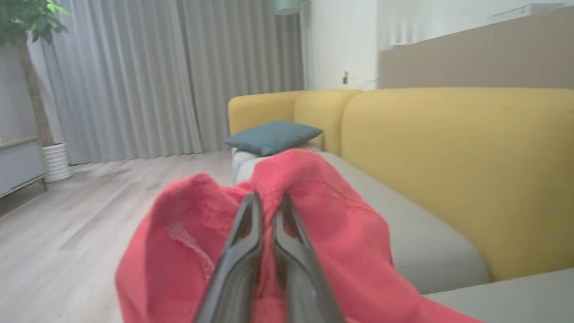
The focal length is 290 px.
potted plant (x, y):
(15,3)
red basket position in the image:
No red basket in this image.
